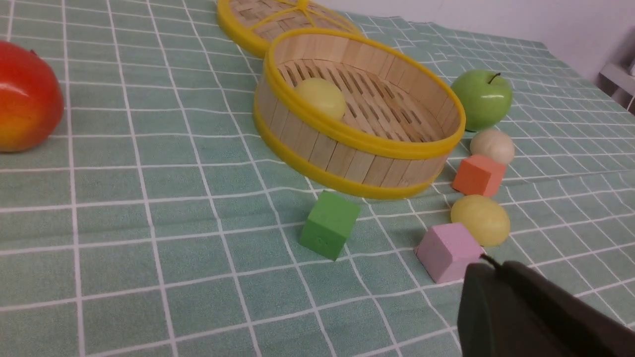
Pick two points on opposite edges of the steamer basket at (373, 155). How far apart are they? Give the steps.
Real size: about 19.6 cm
Edges: (263, 69), (445, 160)
Size in the image = sqrt((445 - 263)^2 + (160 - 69)^2) = 203 px
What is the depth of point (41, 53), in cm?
42.6
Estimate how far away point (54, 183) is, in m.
0.32
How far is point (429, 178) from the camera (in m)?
0.45
